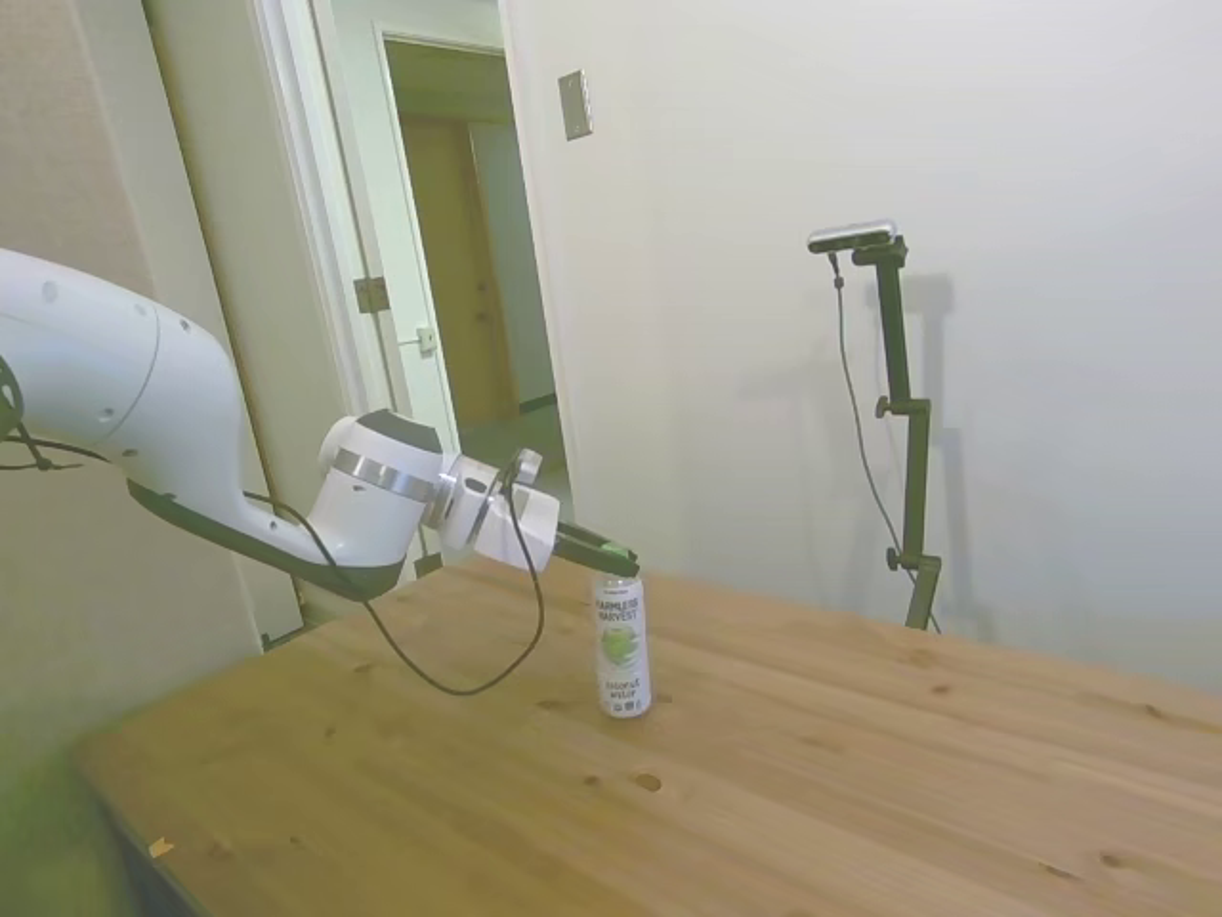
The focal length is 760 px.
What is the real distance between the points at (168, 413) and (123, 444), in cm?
3.6
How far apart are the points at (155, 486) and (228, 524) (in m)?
0.061
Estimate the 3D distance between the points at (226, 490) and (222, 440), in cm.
4.3
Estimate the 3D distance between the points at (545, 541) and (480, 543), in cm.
6.4
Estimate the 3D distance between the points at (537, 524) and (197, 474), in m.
0.328
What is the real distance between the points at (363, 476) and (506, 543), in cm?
14.8
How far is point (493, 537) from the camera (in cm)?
73.5
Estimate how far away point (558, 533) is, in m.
0.803
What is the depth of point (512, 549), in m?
0.734
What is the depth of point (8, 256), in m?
0.443
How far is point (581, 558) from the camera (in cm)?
81.0
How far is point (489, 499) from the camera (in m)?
0.761
